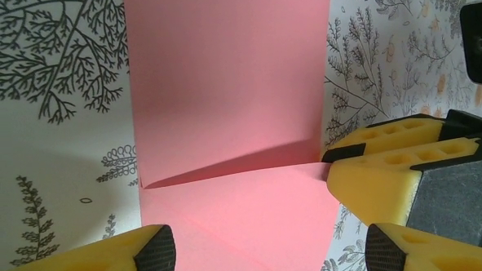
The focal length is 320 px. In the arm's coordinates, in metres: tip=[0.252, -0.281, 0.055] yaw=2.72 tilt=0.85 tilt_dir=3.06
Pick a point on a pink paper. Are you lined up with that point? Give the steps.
Pink paper: at (227, 2)
Spot straight below the gripper: (191, 198)
Error right in the image ≈ 0.020 m
Error up in the image ≈ 0.073 m
Image right, in the arm's axes = (cos(yaw), sin(yaw)) = (cos(2.72), sin(2.72)) = (-0.912, 0.409)
Image up, in the arm's axes = (-sin(yaw), cos(yaw)) = (-0.409, -0.912)
Move = error right × image right + error up × image up = 0.020 × (-0.912, 0.409) + 0.073 × (-0.409, -0.912) = (-0.048, -0.058) m
Target = tip + move = (0.252, -0.281) + (-0.048, -0.058) = (0.204, -0.339) m
Length of the move = √((-0.048)² + (-0.058)²) = 0.075 m
Lined up (within 0.02 m)? 0.075 ≥ 0.02, so no
